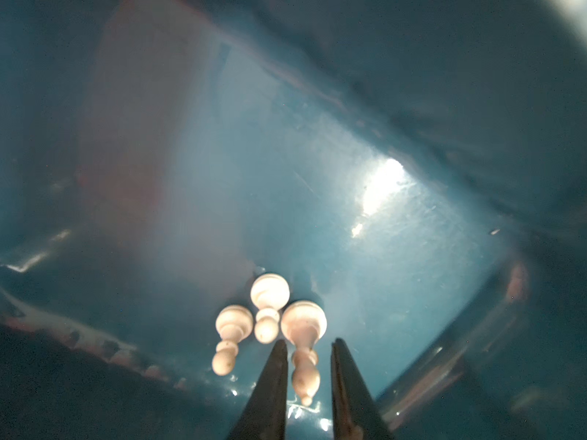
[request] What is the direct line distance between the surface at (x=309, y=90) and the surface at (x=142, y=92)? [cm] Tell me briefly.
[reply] Looks like 5.2 centimetres.
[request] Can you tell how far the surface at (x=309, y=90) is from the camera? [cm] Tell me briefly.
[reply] Around 7.7 centimetres.
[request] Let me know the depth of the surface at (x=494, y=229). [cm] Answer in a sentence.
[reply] The surface at (x=494, y=229) sits about 9.5 centimetres away.
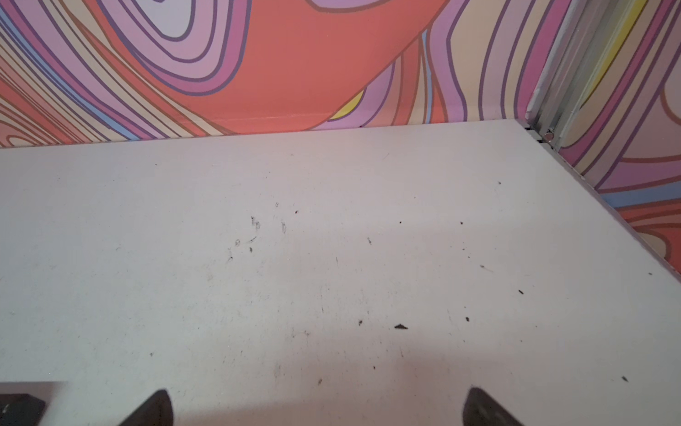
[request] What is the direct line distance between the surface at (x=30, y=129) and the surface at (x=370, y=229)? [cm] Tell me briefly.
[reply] Looks like 48.4 centimetres.
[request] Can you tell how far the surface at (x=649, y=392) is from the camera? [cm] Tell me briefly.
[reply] Around 17.6 centimetres.
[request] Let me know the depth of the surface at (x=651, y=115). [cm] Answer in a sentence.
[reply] The surface at (x=651, y=115) sits about 31.9 centimetres away.
